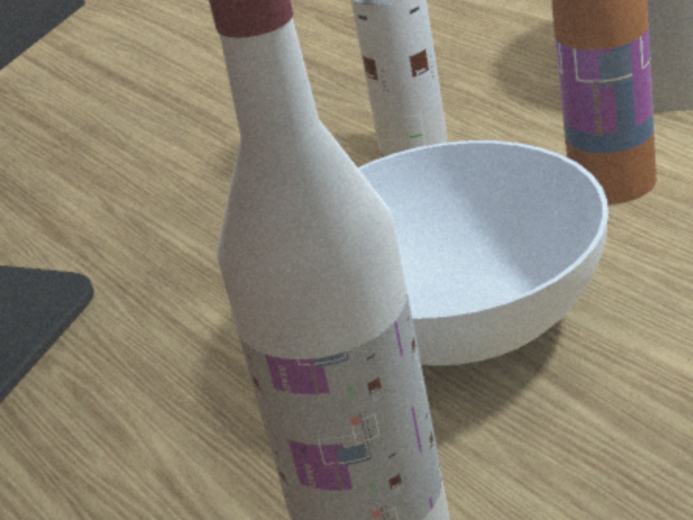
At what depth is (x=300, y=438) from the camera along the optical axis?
55.5cm

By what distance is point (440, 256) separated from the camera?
82.6cm

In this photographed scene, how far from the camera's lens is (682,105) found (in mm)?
943

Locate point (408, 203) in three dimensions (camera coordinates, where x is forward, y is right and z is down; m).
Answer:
(0.832, 0.040, -0.037)

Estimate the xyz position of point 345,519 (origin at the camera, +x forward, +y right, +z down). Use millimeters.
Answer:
(577, 0, 117)

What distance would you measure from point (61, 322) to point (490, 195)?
11.51 inches

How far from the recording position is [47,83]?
47.27 inches

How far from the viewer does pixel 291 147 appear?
1.631 ft

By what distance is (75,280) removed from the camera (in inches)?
34.68

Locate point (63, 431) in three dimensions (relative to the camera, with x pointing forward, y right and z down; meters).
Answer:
(0.761, -0.167, 0.101)

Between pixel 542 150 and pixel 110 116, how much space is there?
1.520ft

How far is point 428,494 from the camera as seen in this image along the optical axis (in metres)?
0.591

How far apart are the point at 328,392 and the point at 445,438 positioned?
6.92 inches

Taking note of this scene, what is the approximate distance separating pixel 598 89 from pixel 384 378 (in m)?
0.345

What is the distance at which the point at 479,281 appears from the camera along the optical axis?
2.636 feet

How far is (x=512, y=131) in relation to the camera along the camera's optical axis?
0.965 meters
